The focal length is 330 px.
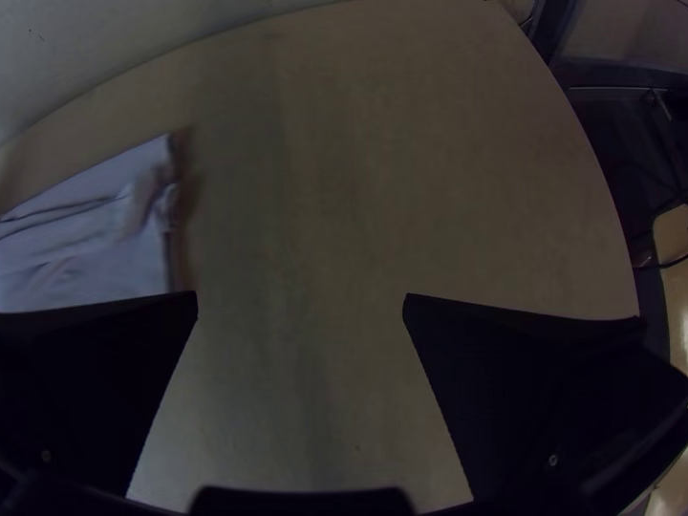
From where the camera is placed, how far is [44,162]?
1.021 feet

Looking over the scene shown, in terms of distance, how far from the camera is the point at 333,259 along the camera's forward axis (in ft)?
0.84

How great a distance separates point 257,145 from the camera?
0.926ft

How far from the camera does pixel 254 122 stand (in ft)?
0.94

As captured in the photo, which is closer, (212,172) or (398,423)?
(398,423)

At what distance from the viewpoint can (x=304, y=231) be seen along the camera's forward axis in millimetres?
263

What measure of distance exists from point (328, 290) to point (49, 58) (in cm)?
51.1

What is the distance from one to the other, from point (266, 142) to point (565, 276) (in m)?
0.29

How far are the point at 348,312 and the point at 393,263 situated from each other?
5.1cm

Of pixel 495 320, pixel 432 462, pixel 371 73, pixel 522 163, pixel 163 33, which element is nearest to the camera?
pixel 495 320

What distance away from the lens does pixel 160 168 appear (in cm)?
28.3

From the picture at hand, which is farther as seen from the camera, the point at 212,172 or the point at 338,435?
the point at 212,172

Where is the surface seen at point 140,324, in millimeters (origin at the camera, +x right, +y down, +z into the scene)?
(-49, 18, 69)

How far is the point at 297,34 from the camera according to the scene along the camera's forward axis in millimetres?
309

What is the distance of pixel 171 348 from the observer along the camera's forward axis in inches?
3.33

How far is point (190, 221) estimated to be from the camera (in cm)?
27.3

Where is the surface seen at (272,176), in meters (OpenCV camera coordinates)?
(-0.061, -0.071, 0.275)

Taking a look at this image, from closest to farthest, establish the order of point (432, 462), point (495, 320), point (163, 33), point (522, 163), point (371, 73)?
point (495, 320) → point (432, 462) → point (522, 163) → point (371, 73) → point (163, 33)

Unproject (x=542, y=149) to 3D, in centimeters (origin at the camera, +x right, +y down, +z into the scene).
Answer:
(19.3, -9.5, 26.0)

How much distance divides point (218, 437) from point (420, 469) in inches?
6.54

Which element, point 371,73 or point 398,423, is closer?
point 398,423

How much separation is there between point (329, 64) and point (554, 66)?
49.9 cm

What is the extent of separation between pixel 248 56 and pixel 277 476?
1.381 feet
